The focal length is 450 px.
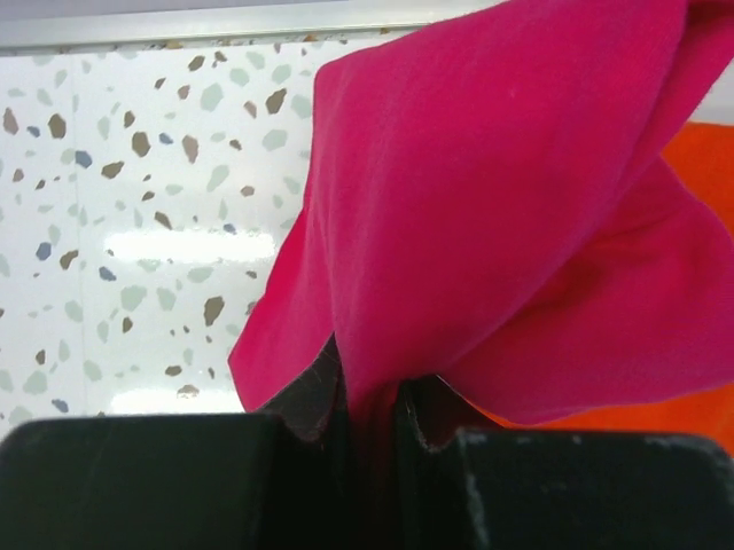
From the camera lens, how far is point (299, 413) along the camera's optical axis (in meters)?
0.077

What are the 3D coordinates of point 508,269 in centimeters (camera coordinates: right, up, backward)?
(3.4, 0.3, -11.7)

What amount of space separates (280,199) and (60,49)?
0.211 m

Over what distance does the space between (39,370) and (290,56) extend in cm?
32.2

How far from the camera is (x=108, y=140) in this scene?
1.132 feet

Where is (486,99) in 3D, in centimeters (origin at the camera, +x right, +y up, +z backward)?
(2.8, 4.6, -11.3)

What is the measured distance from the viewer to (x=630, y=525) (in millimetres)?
29

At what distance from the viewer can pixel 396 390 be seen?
0.092 meters

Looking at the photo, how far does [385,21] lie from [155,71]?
0.177 metres

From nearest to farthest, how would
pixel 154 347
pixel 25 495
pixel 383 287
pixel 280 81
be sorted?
pixel 25 495, pixel 383 287, pixel 280 81, pixel 154 347

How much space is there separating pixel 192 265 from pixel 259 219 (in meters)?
0.065

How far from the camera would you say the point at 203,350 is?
1.149 ft

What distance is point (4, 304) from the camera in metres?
0.365

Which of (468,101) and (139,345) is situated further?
(139,345)

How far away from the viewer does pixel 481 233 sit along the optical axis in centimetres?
11.5

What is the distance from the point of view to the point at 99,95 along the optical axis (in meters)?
0.343

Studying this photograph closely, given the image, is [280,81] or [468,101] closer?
[468,101]
